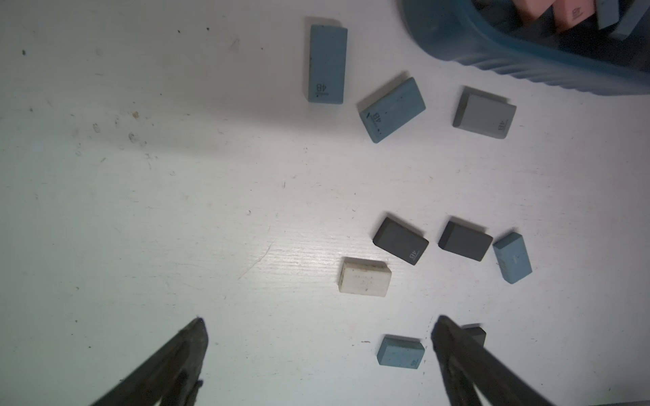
So, the light blue eraser seen at 511,251 or the white eraser seen at 364,279, which would you say is closer to the gripper's fingertips? the white eraser
Right or left — which way should the gripper go to back away from the black eraser seen at 396,239? left
